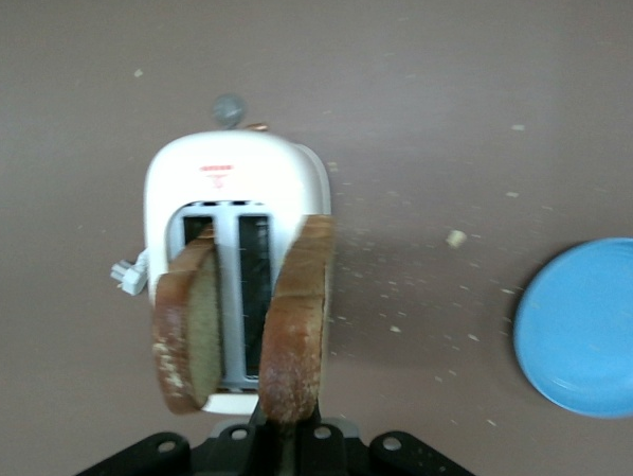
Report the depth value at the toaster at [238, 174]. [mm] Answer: roughly 292mm
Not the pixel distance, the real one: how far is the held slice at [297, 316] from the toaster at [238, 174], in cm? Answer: roughly 17.9cm
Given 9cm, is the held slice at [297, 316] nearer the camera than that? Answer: no
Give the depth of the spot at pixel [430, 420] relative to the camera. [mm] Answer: roughly 483mm
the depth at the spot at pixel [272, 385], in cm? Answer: roughly 12.8cm
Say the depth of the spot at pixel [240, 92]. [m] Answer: roughly 0.441m
